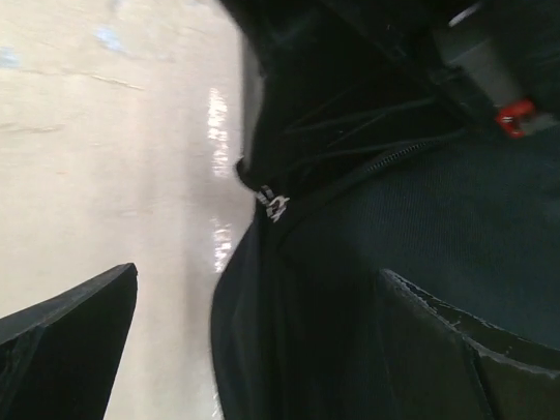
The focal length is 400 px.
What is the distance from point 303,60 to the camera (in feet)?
0.27

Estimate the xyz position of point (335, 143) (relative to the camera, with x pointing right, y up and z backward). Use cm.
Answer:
(1.8, 2.1, -13.0)

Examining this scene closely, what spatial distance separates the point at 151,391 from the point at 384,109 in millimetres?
229

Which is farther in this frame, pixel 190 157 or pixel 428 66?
pixel 190 157

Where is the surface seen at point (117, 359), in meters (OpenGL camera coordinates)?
(-0.053, -0.049, -0.131)

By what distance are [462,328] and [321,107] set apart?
0.06 m

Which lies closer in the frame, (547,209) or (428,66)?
(428,66)

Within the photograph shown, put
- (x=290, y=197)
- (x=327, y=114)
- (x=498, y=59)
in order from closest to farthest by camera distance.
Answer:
(x=498, y=59), (x=327, y=114), (x=290, y=197)

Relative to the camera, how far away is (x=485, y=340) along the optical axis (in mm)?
84

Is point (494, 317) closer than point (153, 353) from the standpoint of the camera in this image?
Yes

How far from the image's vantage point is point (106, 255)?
0.26 meters

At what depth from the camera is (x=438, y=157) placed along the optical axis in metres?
0.18

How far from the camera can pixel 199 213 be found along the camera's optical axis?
0.877 ft

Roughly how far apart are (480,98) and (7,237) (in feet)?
0.92

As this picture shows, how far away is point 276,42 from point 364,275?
132mm

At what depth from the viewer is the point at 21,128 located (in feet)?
0.87

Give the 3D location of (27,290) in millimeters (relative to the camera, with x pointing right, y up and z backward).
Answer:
(-161, -51, -253)

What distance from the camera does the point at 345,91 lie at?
0.10 metres

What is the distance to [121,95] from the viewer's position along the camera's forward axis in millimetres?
273

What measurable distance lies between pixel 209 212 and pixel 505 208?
0.563ft

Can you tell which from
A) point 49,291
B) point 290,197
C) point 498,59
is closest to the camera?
point 498,59

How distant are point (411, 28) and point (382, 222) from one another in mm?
124

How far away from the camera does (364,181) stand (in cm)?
18.3
